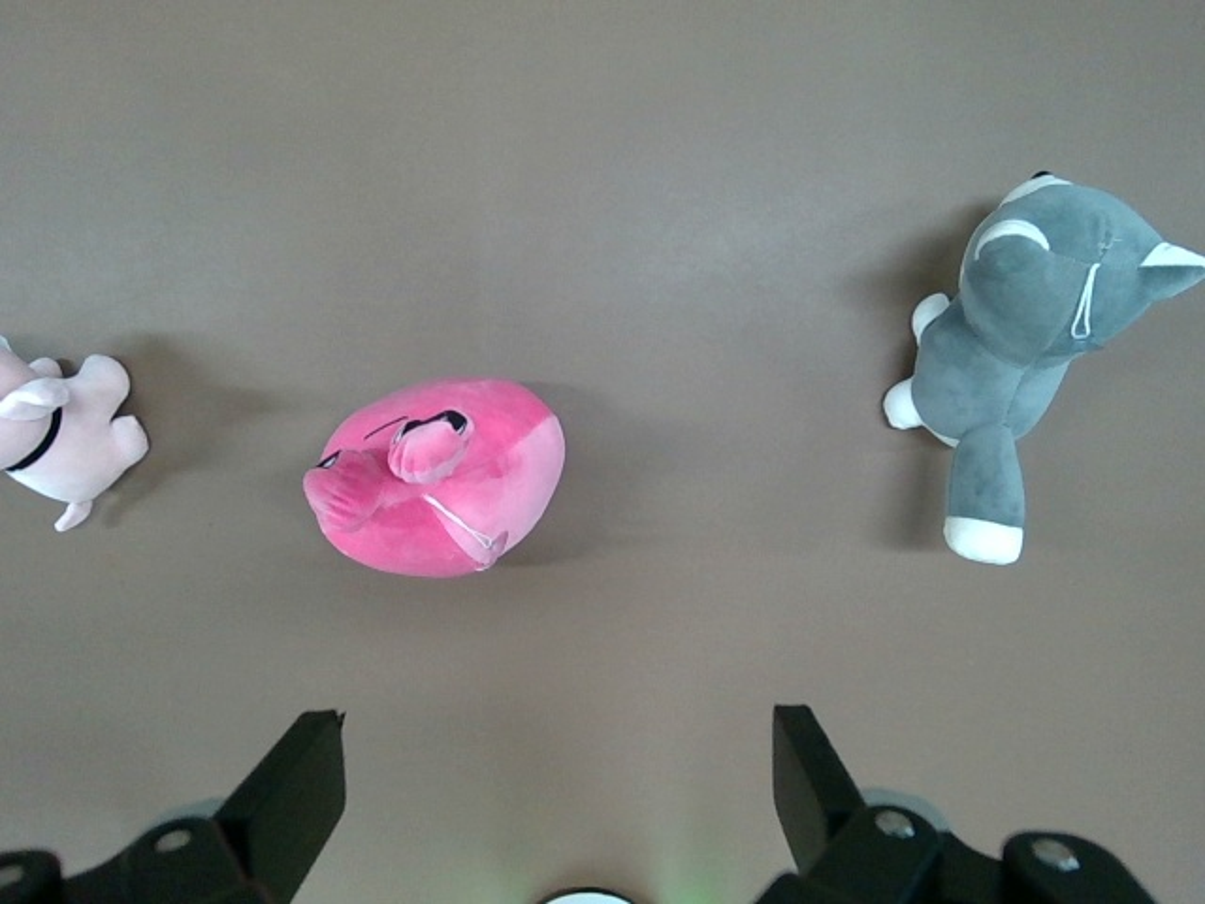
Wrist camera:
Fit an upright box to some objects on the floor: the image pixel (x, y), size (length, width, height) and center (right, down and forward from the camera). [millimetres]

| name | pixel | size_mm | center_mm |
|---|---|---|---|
| pink plush toy | [437, 479] | [150, 141, 200] | [-109, 18, 531] |

